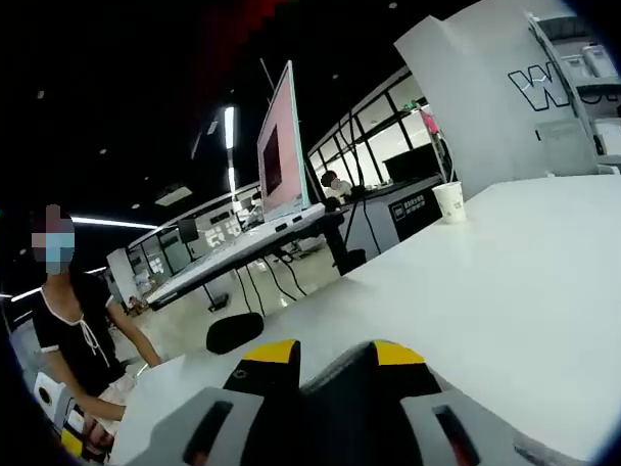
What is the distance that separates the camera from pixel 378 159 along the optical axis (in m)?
3.96

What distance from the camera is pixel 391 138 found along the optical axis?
345.1 centimetres

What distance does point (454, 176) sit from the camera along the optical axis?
2002 millimetres

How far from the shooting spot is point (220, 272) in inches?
9.46

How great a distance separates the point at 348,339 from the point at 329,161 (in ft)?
18.32

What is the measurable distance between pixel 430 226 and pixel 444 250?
16.9 centimetres

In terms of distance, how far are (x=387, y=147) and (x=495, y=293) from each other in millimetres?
4050

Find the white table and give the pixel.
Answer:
(521, 316)

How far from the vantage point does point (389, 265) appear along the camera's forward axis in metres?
0.34

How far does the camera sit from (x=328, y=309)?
0.28 meters

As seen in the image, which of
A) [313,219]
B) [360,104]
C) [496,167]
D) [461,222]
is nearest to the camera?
[313,219]

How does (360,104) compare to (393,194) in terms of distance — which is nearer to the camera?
(393,194)

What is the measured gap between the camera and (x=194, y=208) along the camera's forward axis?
237.87 inches

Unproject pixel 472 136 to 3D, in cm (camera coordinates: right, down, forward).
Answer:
(163.5, -104.0, 159.5)

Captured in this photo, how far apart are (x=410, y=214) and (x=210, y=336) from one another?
1998 millimetres

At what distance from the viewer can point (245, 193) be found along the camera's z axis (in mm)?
6673

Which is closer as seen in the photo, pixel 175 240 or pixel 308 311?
pixel 308 311

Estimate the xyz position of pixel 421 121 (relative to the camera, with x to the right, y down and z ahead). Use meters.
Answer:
(1.696, -1.803, 2.742)
